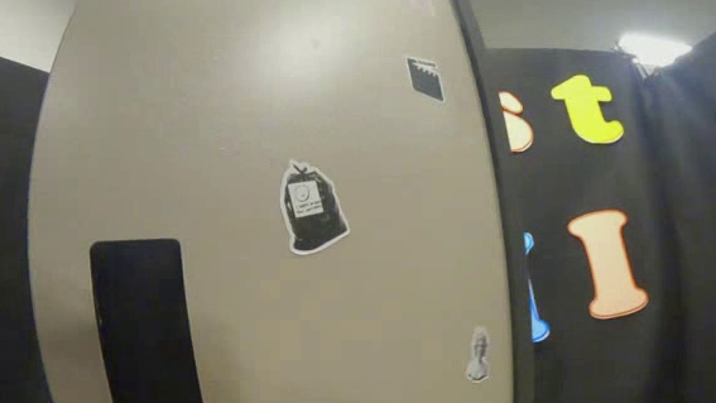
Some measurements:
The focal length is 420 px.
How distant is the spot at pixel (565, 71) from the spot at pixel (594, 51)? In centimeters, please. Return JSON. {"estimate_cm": 19.1}
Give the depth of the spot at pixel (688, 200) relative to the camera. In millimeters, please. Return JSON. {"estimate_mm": 804}
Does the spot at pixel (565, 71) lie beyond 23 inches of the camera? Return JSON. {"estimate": true}
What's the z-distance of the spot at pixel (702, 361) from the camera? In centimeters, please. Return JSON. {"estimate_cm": 64.0}
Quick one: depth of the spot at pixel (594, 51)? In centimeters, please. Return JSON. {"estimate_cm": 110.8}
